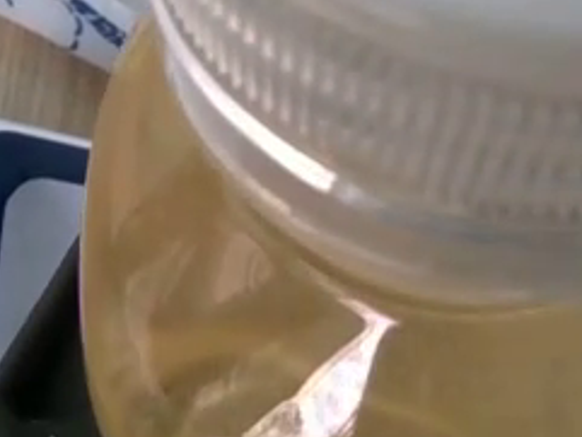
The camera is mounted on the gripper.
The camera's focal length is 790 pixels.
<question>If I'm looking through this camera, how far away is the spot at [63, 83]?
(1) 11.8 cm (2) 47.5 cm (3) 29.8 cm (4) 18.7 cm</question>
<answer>(3) 29.8 cm</answer>
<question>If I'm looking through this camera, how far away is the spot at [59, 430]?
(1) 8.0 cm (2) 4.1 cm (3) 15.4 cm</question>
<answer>(1) 8.0 cm</answer>
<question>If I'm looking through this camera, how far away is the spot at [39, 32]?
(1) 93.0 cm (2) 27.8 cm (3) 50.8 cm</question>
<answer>(2) 27.8 cm</answer>
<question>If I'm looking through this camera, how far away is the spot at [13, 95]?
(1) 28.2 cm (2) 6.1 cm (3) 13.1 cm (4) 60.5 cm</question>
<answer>(1) 28.2 cm</answer>
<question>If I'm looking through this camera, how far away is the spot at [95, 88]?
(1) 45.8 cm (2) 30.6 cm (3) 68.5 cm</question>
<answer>(2) 30.6 cm</answer>
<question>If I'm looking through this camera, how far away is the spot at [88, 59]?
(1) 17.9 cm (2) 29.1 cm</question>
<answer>(2) 29.1 cm</answer>
